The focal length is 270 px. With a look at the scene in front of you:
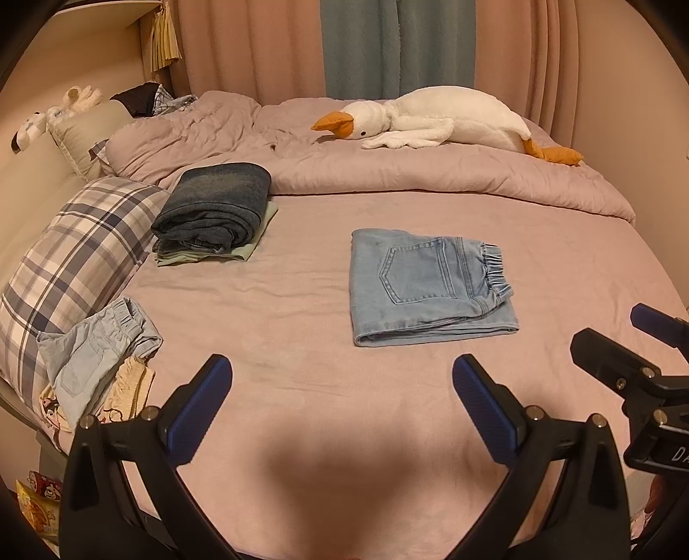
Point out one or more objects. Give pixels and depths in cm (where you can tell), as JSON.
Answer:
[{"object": "bunched duvet", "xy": [431, 181], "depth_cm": 54.7}, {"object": "plush goose", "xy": [431, 121], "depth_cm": 62.4}, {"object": "plaid pillow", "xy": [73, 254]}, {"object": "pink bed", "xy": [302, 302], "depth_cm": 37.2}]

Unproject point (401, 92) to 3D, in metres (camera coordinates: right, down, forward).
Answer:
(0.263, -0.911, 1.020)

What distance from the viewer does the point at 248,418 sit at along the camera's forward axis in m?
0.25

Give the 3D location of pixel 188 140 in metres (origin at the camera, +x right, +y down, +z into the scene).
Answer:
(-0.520, -0.465, 0.666)

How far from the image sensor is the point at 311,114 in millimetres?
863

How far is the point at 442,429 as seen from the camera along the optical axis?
0.771ft

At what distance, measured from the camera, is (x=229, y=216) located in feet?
1.33

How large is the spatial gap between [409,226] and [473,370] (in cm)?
42.4

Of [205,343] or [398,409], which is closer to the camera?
[398,409]

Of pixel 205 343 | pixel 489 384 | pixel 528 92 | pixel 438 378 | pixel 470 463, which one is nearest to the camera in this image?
pixel 489 384

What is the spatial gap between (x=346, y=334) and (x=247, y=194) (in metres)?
0.32

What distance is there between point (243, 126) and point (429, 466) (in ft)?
3.72

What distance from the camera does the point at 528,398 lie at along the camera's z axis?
241mm

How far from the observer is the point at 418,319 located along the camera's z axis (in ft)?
0.99

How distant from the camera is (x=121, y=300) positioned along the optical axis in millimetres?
329

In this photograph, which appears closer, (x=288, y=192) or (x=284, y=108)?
(x=288, y=192)

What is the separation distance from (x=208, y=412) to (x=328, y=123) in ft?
2.45

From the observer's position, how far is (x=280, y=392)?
0.28 m
